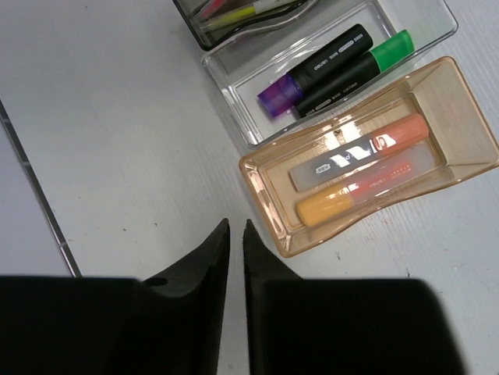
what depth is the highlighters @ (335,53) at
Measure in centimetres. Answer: about 25.5 centimetres
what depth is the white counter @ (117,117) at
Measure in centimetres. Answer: about 30.7 centimetres
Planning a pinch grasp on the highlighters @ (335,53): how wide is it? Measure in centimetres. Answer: about 2.3 centimetres
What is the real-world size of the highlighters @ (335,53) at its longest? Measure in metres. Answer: about 0.106 metres
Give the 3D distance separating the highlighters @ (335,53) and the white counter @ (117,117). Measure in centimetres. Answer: about 21.6 centimetres
